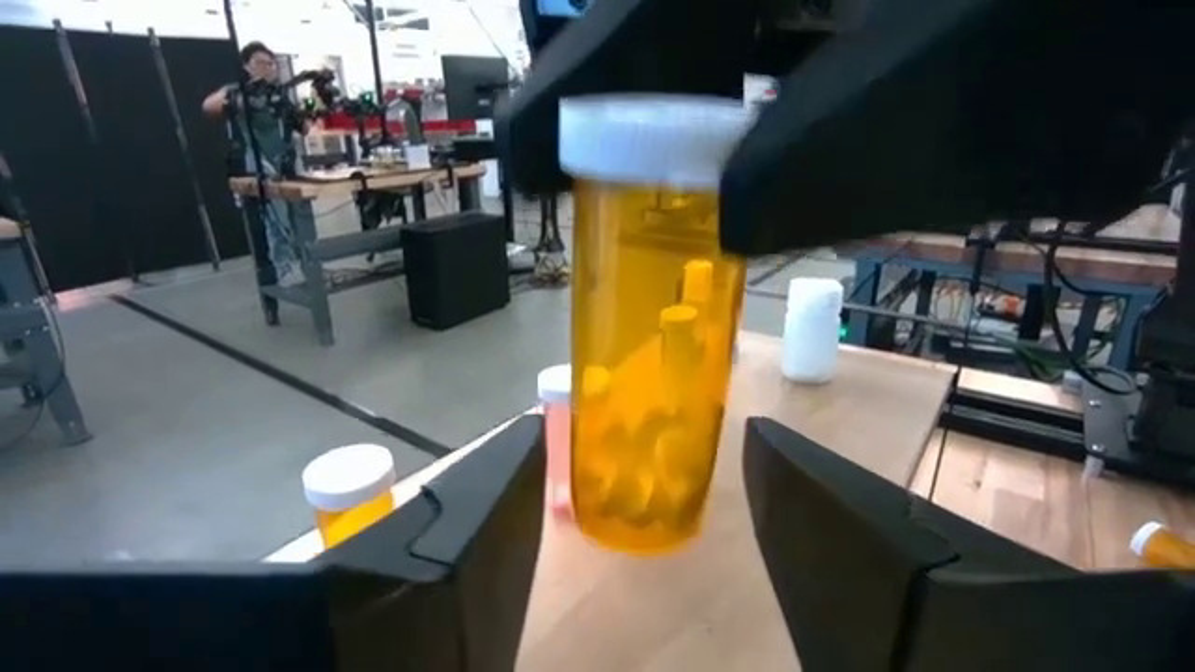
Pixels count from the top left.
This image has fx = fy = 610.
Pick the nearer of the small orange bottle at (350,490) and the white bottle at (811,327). The small orange bottle
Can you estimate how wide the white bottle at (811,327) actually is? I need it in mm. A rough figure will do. 34 mm
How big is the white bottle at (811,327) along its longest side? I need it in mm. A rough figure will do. 65 mm
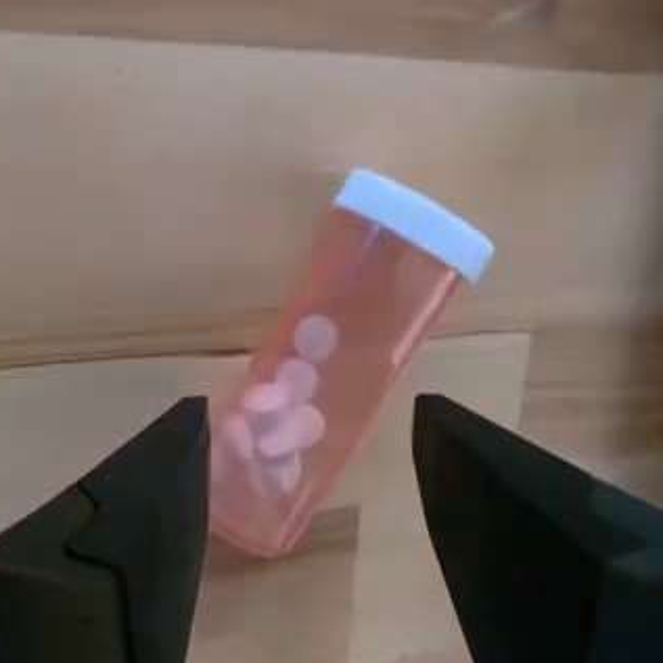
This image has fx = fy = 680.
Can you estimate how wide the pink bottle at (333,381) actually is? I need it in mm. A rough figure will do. 25 mm
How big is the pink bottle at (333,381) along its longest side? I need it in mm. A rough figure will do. 72 mm
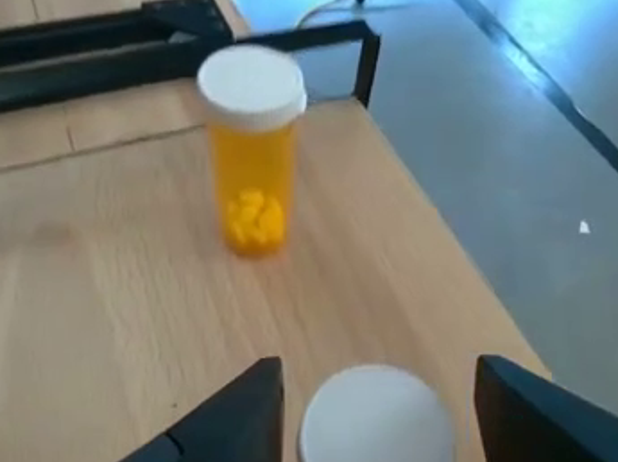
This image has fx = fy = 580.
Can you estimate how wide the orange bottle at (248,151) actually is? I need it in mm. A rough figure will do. 24 mm
